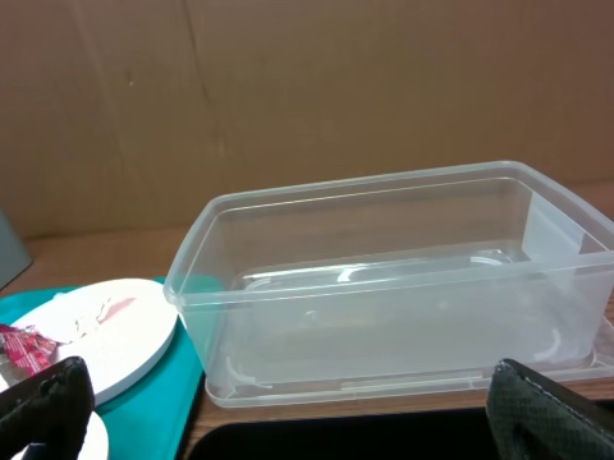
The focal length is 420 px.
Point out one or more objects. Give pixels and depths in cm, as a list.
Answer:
- tub (394, 281): 26.6 cm

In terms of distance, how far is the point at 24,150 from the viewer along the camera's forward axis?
0.604 meters

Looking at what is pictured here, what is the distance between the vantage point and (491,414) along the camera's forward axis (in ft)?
0.315

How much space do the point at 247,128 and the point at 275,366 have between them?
367mm

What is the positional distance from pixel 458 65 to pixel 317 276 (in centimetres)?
32.6

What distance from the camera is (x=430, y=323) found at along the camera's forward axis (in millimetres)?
287

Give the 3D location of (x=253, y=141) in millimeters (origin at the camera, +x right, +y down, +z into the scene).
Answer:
(-76, -126, 586)

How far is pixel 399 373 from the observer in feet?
1.034

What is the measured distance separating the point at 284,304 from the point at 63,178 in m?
0.521

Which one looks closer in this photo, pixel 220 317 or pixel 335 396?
pixel 220 317

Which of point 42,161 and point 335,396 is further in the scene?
point 42,161

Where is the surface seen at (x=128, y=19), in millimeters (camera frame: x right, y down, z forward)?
(-228, -269, 516)

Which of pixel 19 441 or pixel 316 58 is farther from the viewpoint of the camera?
pixel 316 58

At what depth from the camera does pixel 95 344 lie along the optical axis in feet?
1.289

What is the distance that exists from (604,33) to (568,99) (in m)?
0.079

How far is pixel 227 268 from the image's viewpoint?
428 millimetres

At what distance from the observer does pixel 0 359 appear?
33.4 centimetres

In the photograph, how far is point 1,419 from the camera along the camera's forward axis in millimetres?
65
